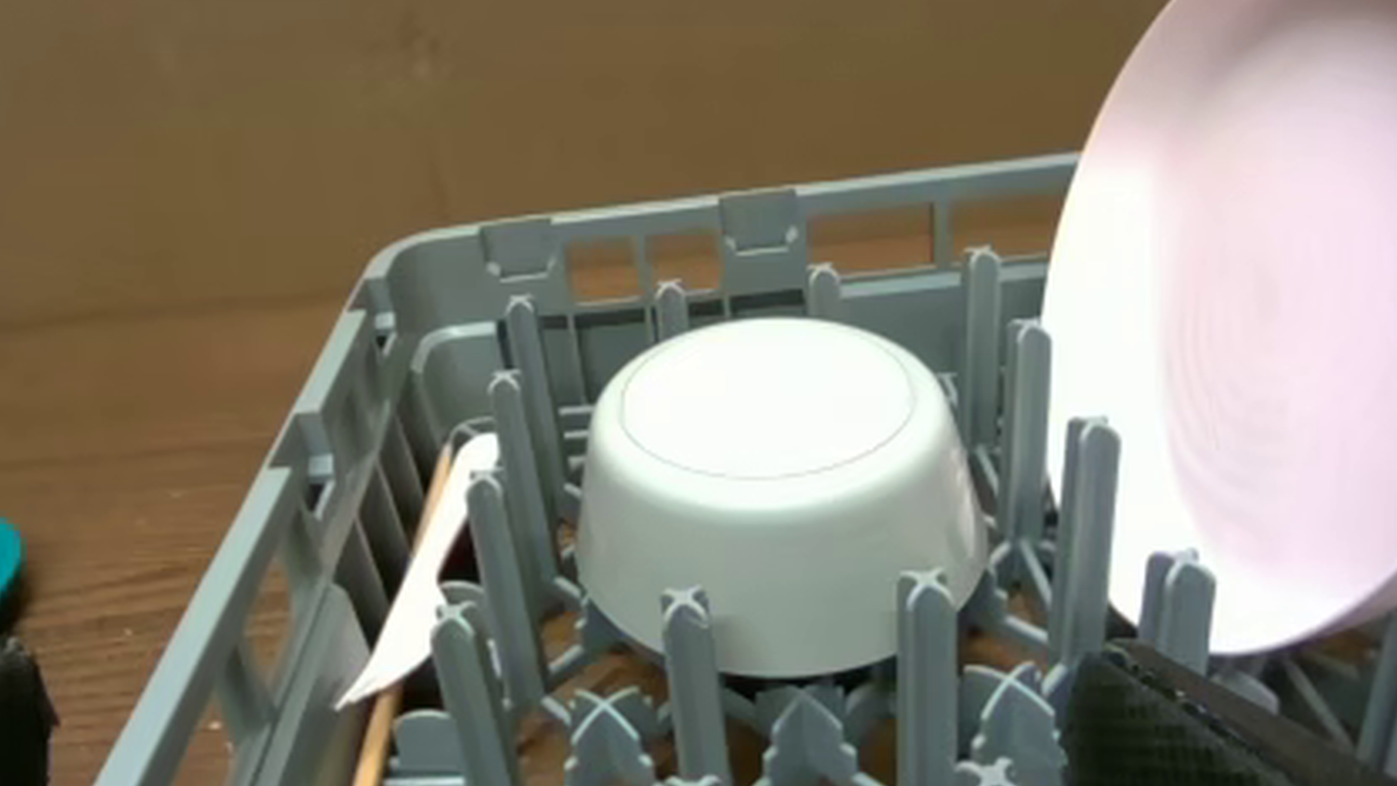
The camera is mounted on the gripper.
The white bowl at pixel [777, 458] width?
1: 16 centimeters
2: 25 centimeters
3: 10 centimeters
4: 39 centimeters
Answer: 3: 10 centimeters
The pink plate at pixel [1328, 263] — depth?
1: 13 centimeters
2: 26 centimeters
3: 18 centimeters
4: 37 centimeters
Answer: 2: 26 centimeters
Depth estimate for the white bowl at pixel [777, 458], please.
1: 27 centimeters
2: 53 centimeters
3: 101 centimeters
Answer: 1: 27 centimeters
